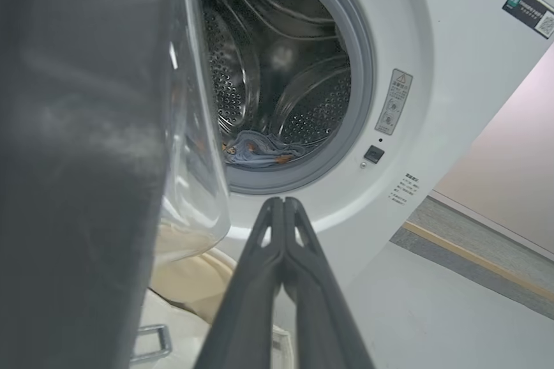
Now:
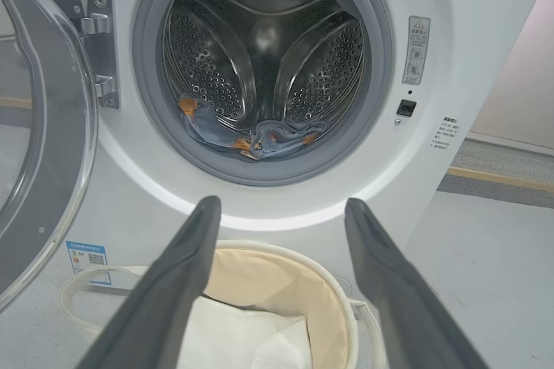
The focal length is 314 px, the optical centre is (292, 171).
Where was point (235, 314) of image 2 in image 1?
[161, 305]
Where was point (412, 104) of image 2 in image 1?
[380, 152]
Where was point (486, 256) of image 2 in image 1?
[439, 331]
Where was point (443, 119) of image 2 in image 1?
[405, 175]
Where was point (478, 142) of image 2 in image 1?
[468, 218]
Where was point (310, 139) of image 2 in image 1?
[284, 159]
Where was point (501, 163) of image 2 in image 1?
[484, 245]
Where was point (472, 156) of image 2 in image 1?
[458, 230]
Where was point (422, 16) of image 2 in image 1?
[406, 72]
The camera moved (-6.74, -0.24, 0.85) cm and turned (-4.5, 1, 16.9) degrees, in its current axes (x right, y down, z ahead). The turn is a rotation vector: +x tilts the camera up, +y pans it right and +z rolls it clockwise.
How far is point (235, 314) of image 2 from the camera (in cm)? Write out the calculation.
Same point in image 1: (161, 305)
Lens distortion: small
Without the rotation = (161, 305) rotated by (4.5, -1, -16.9) degrees = (199, 310)
Disparity in x = 199 − 235 = -36 px
Pixels from centre = 199 − 292 = -93 px
Depth = (focal length × move right − pixels from centre × move ahead) / disparity = (314 × (-6.74) − (-93) × 0.85) / (-36) = (-2116.36 − (-79.05)) / (-36) = -2037.31 / (-36) = 56.6 cm
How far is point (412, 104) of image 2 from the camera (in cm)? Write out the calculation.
Same point in image 1: (380, 152)
Lens distortion: small
Without the rotation = (380, 152) rotated by (4.5, -1, -16.9) degrees = (362, 103)
Disparity in x = 362 − 412 = -50 px
Pixels from centre = 362 − 292 = 70 px
Depth = (focal length × move right − pixels from centre × move ahead) / disparity = (314 × (-6.74) − 70 × 0.85) / (-50) = (-2116.36 − 59.5) / (-50) = -2175.86 / (-50) = 43.5 cm
